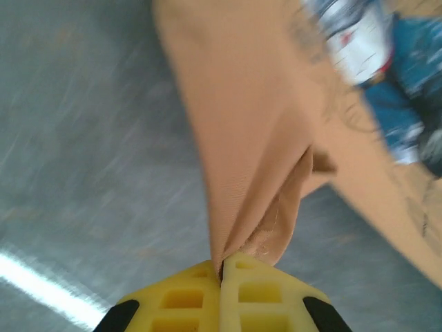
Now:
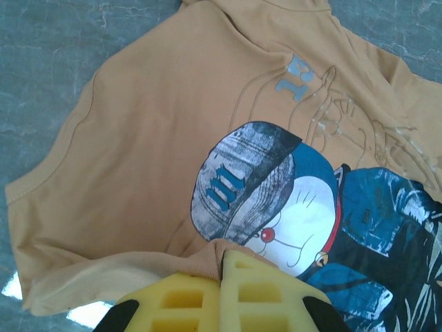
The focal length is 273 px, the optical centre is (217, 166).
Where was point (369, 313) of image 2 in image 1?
hidden
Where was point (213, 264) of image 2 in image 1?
on the gripper
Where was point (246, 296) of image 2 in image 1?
on the gripper
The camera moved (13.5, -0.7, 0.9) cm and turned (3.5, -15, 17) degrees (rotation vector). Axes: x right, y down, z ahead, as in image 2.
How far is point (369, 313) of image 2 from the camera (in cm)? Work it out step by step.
In image 1: hidden, so can't triangulate
Depth by eye: about 28.6 cm
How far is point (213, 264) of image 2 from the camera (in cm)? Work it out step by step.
In image 1: it moves with the camera, so can't triangulate
Depth by eye: about 8.3 cm
